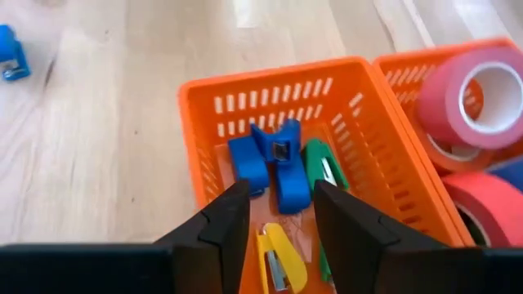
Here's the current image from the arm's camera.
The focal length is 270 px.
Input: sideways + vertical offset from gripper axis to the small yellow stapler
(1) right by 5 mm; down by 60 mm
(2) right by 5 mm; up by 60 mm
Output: (1) right by 5 mm; down by 60 mm
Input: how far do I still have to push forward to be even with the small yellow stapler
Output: 19 mm
